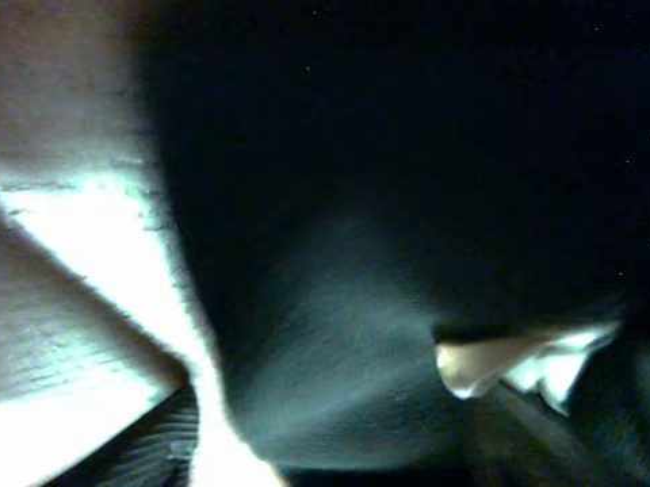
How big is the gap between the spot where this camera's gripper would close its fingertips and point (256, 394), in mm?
18

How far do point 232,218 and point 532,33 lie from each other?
5.5 cm

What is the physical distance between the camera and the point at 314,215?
0.251 ft

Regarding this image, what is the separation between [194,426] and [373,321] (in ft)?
0.14

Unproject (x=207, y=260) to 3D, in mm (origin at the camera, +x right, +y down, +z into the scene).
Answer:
(-20, 3, 75)

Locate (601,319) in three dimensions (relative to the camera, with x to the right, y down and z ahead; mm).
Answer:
(65, 18, 100)

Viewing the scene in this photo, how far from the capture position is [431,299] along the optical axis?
9.3 centimetres

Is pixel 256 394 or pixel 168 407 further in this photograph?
pixel 256 394

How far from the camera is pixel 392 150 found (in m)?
0.07

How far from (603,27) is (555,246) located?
0.140 ft

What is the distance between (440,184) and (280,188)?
29mm

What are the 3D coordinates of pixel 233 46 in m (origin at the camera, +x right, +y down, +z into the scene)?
(-0.011, -0.024, 0.055)

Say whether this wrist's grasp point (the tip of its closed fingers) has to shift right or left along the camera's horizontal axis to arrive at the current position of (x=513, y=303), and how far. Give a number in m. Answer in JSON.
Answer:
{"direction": "right", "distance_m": 0.040}

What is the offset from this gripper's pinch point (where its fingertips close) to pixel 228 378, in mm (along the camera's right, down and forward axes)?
(-23, -4, 2)

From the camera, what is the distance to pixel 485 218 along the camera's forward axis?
0.277 feet

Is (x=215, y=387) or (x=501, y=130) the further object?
(x=215, y=387)

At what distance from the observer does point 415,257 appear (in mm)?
86

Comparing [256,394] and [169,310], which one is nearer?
[169,310]

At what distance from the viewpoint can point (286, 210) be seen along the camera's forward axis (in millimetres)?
74

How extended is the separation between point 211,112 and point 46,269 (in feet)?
0.11

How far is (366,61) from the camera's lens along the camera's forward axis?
6.3cm

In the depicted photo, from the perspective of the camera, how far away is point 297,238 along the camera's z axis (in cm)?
7.8

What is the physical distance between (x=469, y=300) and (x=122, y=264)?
0.225 ft

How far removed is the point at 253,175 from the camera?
6.8cm
